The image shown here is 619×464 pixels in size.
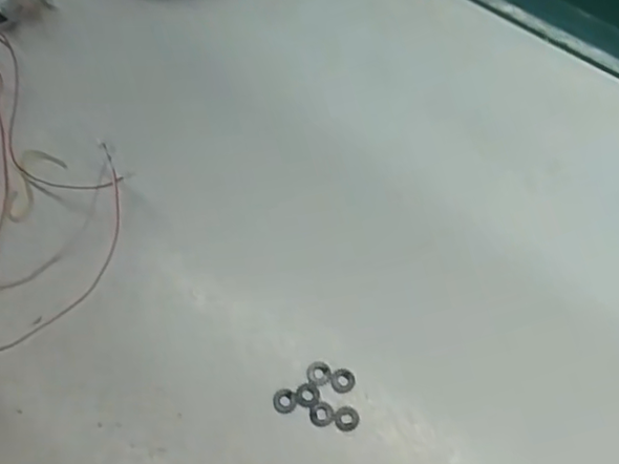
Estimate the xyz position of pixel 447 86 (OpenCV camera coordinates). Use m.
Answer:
(0.078, -0.083, 0.370)

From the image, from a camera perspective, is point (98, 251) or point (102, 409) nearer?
point (102, 409)

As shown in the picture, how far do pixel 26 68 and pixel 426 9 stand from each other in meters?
0.237

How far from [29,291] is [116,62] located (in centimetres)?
14.6

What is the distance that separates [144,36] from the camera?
37.4 cm

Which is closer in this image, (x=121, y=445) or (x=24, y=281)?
(x=121, y=445)

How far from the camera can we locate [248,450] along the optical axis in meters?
0.279

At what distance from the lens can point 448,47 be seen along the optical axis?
1.192ft

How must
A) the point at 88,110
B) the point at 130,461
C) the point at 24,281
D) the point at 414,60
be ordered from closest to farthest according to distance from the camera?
the point at 130,461 < the point at 24,281 < the point at 414,60 < the point at 88,110

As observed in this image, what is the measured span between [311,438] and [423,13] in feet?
0.766

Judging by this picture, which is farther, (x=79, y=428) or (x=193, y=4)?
(x=193, y=4)

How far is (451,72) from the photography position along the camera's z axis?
1.206 ft

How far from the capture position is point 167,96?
37.9 centimetres

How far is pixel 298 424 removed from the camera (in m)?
0.283

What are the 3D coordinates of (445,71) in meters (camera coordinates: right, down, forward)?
(0.077, -0.090, 0.367)

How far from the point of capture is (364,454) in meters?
0.278

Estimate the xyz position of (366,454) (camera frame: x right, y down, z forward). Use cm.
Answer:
(2.4, 9.5, 27.8)

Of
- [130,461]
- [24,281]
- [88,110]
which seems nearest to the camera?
[130,461]

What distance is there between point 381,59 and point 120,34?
6.03 inches

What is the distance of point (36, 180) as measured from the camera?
0.333 meters

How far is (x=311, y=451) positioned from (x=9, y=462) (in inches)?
5.11

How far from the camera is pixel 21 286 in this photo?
1.021 feet

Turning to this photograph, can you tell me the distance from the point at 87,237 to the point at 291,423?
13.4 cm
